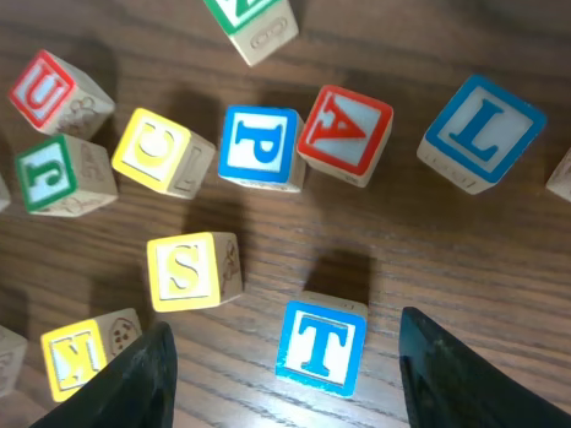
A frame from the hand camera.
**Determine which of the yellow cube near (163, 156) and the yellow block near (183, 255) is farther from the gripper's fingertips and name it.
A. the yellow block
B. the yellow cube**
B. the yellow cube

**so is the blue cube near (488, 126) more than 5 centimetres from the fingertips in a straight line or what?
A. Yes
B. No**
A. Yes

